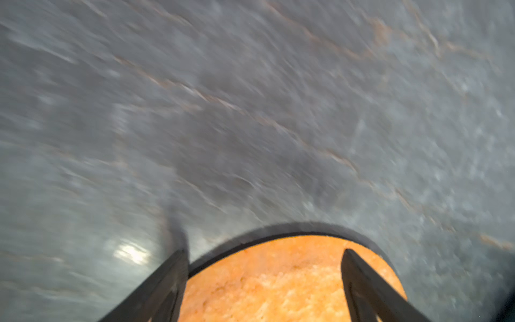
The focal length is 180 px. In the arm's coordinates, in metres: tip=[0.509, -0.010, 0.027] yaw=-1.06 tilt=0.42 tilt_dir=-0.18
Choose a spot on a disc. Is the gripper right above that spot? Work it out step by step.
Disc: pixel (279, 284)
Going straight down, the gripper lands at: (256, 255)
Offset right in the image ≈ 0.014 m
Offset up in the image ≈ -0.020 m
Image right, in the arm's axes = (cos(yaw), sin(yaw)) = (cos(-1.06), sin(-1.06)) = (0.489, -0.872)
Image up, in the arm's axes = (-sin(yaw), cos(yaw)) = (0.872, 0.489)
Move = offset right * image right + offset up * image up = 0.014 * (0.489, -0.872) + (-0.020) * (0.872, 0.489) = (-0.011, -0.022) m
Goal = tip + move = (0.509, -0.010) + (-0.011, -0.022) = (0.498, -0.032) m
Length of the move = sqrt((-0.011)^2 + (-0.022)^2) = 0.025 m
Lined up (within 0.02 m)? 0.025 >= 0.02, so no
